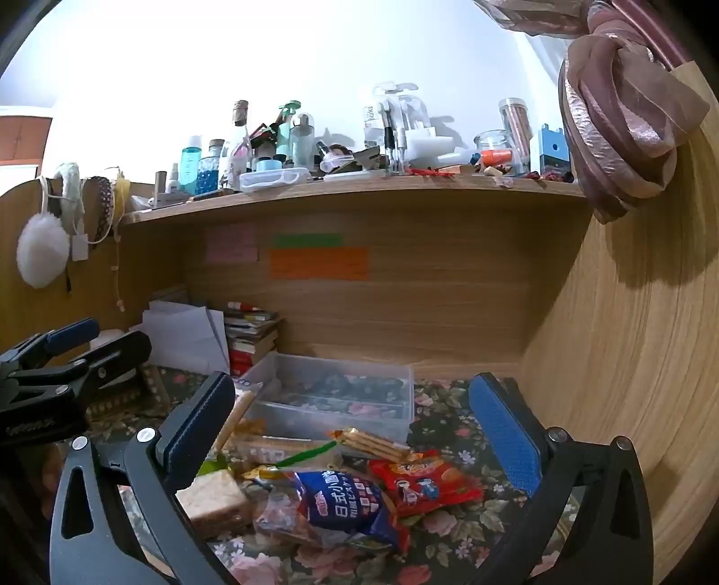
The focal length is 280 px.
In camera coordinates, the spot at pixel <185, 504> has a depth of 0.17 m.
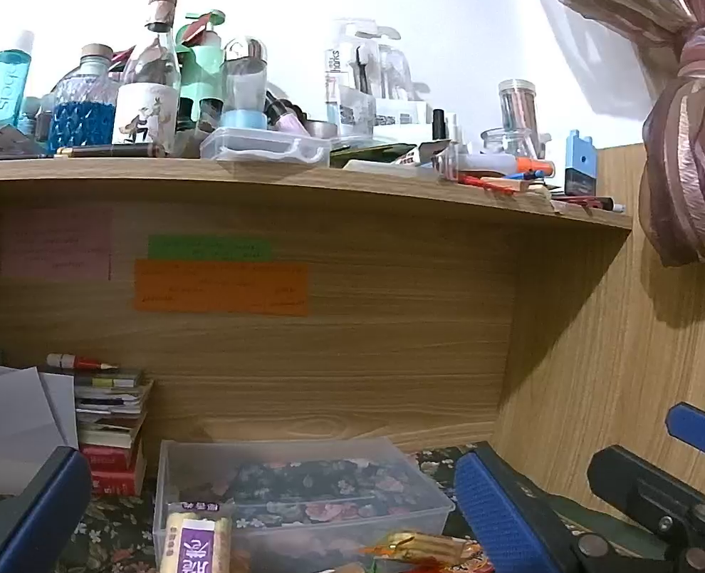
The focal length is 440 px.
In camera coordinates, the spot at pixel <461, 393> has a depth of 0.62 m.
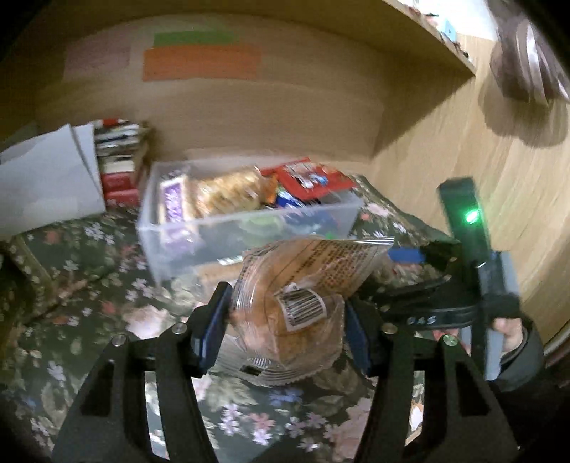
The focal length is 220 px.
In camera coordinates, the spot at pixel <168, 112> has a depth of 0.30 m.
